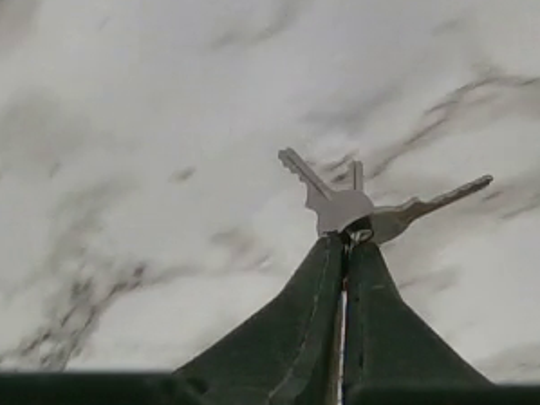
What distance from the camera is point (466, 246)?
194 millimetres

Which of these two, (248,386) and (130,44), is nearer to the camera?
(248,386)

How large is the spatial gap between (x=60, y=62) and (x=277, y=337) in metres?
0.111

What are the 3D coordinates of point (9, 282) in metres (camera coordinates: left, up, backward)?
(0.078, -0.024, -0.231)

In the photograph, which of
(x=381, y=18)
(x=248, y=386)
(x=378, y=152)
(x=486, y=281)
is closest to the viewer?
(x=248, y=386)

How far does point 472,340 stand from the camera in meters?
0.217

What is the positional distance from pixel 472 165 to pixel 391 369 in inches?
4.24

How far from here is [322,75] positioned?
0.168 metres

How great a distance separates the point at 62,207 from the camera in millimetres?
208

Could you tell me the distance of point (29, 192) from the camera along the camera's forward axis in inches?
8.11

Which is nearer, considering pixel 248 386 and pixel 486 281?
pixel 248 386

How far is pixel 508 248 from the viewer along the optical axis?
0.192 meters

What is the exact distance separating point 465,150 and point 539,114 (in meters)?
0.021

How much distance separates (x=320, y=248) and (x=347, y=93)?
0.155ft

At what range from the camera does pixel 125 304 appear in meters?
0.230

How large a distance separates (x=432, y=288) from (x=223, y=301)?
64 millimetres

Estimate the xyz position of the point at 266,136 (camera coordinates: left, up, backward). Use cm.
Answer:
(0.1, 1.7, -18.2)

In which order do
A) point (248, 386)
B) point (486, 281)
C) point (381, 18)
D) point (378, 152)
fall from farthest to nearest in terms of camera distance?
point (486, 281) → point (378, 152) → point (381, 18) → point (248, 386)

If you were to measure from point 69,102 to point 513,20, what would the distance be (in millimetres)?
110

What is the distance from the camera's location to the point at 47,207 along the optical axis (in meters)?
0.208

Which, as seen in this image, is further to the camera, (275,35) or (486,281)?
(486,281)

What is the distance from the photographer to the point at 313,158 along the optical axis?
0.183 metres

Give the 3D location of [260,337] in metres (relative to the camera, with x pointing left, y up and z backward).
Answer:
(0.001, -0.017, -0.094)
